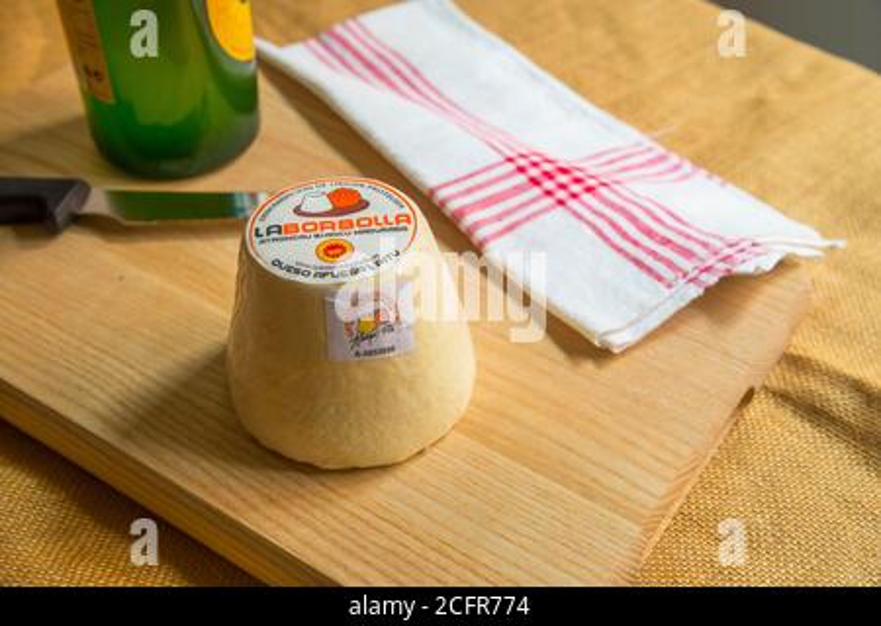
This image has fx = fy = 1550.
The physical width of the small rectangular sticker comes out to 31 mm.
At full length, the round label on cheese at <331, 229> measures close to 63 mm.
Measured across, the white cone-shaped cheese at <345, 329> comes to 86 mm.
Measured from the camera, the white cone-shaped cheese at <345, 329> is 558 mm away.
From the lens, the small rectangular sticker is about 559 mm away.
